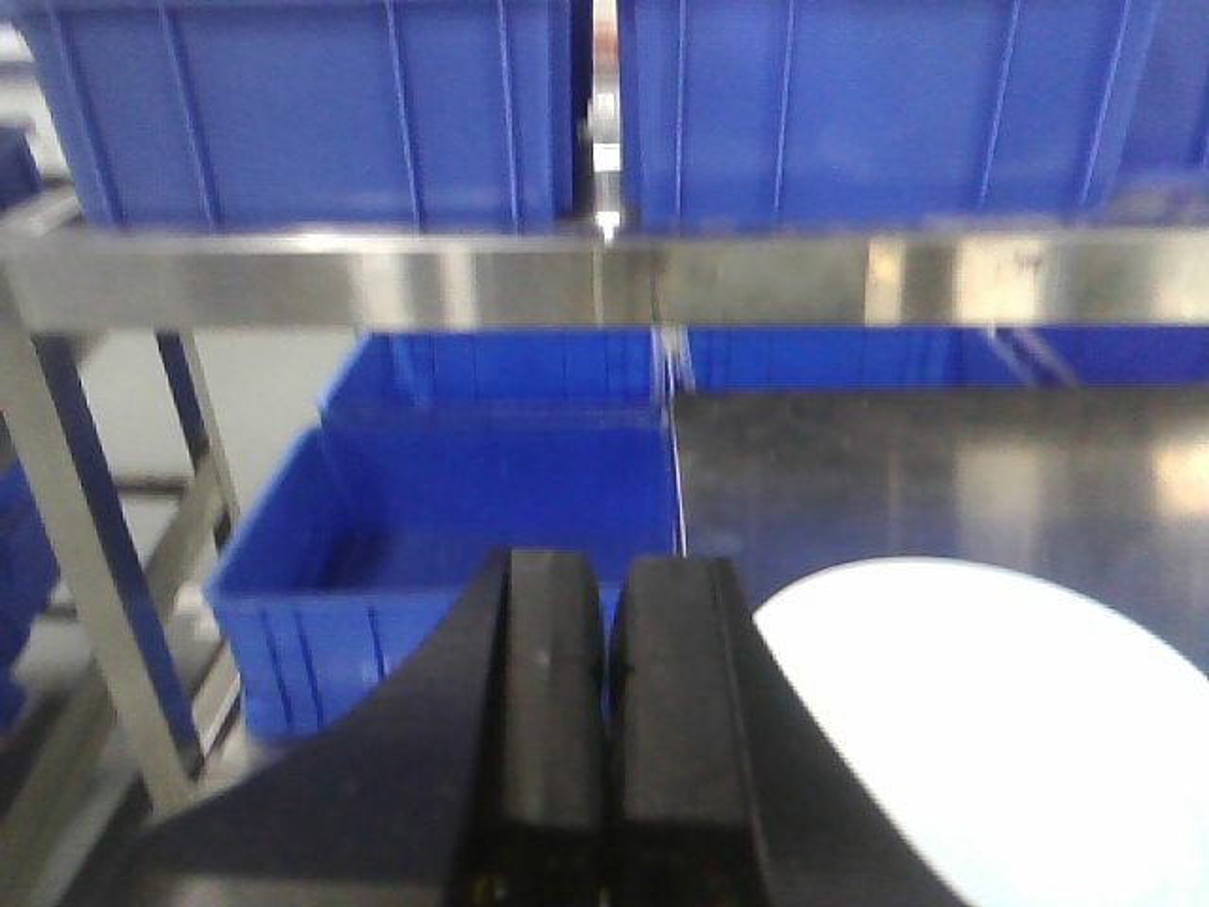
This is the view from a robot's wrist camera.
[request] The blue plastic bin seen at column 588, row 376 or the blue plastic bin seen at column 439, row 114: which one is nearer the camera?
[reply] The blue plastic bin seen at column 439, row 114.
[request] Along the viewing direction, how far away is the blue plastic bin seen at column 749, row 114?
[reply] 0.601 m.
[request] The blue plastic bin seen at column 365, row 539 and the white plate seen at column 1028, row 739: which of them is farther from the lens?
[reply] The blue plastic bin.
